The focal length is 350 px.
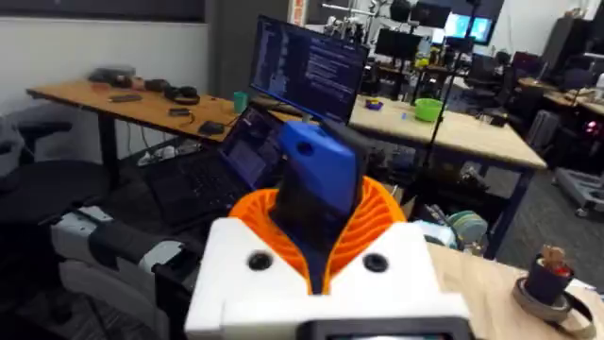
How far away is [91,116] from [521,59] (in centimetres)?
608.8

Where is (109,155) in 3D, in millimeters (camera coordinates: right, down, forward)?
(-1419, -72, 2499)

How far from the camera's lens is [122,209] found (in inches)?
93.21

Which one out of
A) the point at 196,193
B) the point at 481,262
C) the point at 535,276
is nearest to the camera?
the point at 535,276

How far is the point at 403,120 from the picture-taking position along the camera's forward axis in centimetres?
233.3

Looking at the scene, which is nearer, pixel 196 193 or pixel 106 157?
pixel 196 193

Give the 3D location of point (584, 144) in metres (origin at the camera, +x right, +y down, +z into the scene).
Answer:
(3.133, -0.229, 3.875)

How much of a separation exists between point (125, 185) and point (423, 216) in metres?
2.342

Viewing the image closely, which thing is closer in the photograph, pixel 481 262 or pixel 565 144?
pixel 481 262

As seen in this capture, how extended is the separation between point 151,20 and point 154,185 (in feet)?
7.225

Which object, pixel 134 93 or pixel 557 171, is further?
pixel 557 171

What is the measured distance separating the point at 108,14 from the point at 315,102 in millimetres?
1724

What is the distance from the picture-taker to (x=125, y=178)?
2.730 meters

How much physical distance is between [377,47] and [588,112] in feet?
8.557

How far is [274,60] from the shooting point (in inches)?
63.82

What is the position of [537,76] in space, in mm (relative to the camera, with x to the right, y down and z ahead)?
(3675, -1419, 5474)

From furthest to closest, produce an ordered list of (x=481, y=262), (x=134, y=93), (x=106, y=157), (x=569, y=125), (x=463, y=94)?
1. (x=463, y=94)
2. (x=569, y=125)
3. (x=106, y=157)
4. (x=134, y=93)
5. (x=481, y=262)

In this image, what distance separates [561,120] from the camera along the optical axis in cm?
425.6

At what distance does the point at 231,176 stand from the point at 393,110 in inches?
69.99

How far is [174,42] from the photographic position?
115.88 inches

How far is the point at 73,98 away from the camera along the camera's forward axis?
180.1cm

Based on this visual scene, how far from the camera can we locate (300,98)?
62.10 inches

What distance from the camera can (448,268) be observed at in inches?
30.35
